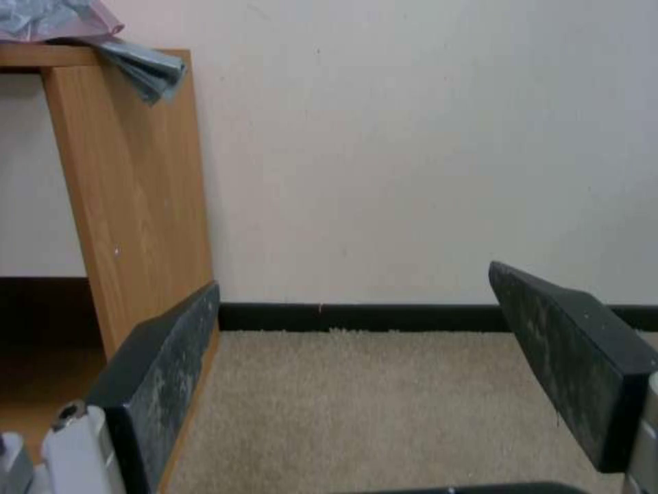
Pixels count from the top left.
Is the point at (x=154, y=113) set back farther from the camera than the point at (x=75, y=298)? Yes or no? no
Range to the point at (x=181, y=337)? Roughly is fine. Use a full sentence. Along the camera's viewing axis, the point at (x=181, y=337) is 9cm out.
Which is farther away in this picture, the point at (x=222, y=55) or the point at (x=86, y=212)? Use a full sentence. Measured from the camera, the farther of the point at (x=222, y=55) and the point at (x=86, y=212) is the point at (x=222, y=55).
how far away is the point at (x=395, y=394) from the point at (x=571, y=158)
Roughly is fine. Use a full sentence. The vector from the point at (x=571, y=158) to the point at (x=395, y=394) has a length of 48cm.
